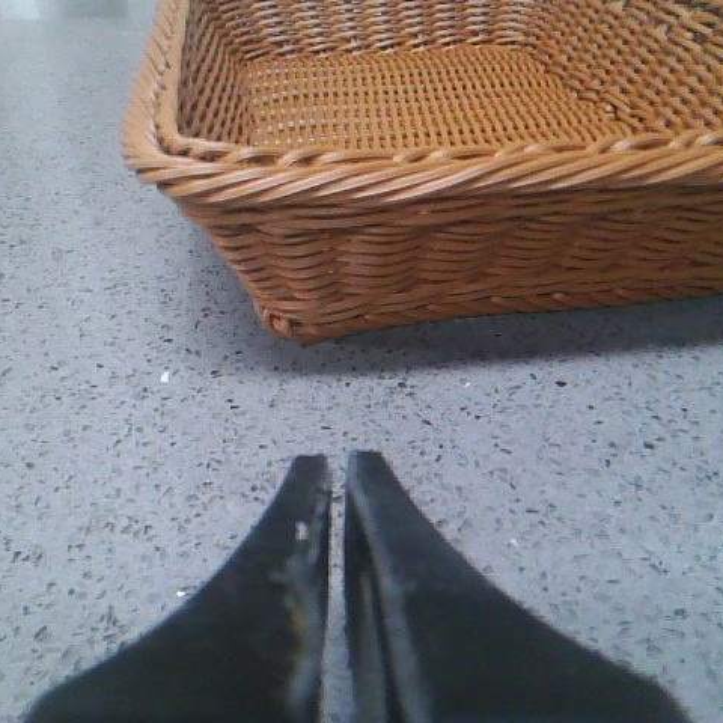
My camera shows the brown basket at (482, 226); should I move up or down in this frame to point straight at it?
I'd say up.

gripper has to go right for the brown basket at (482, 226)?
Yes.

What forward distance along the tool axis separates the fingertips from the brown basket at (482, 226)?
Around 3.3 inches forward.

